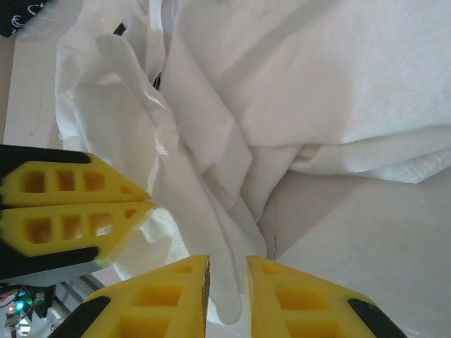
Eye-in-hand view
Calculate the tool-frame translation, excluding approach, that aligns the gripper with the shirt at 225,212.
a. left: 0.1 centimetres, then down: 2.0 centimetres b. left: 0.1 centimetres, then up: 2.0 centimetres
a
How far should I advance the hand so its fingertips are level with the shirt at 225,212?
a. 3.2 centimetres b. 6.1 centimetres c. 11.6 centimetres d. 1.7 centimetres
b
